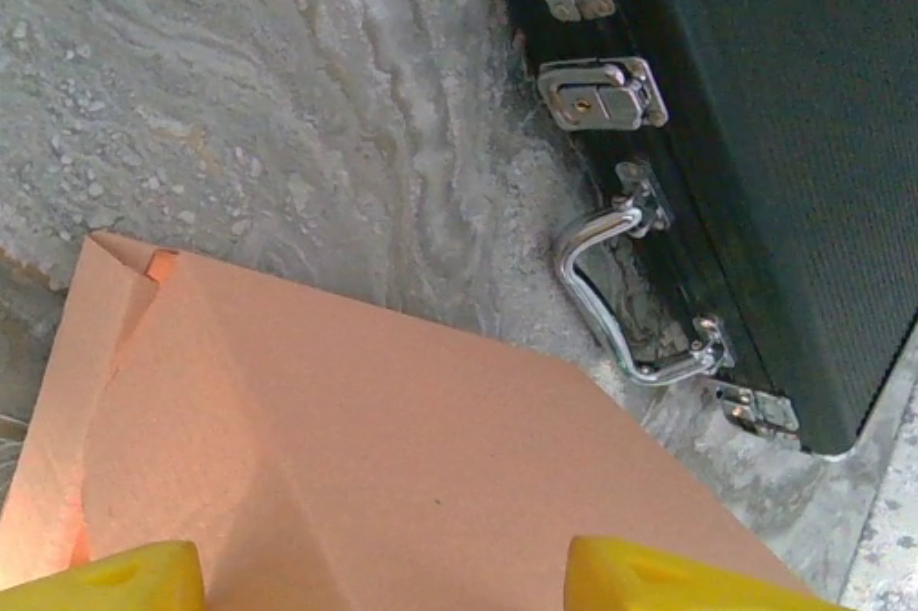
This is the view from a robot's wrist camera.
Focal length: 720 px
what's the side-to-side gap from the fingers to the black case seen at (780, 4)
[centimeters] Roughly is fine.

right: 12

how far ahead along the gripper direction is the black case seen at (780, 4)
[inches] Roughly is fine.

7

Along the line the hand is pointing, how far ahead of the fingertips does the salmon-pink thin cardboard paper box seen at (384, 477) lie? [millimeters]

21

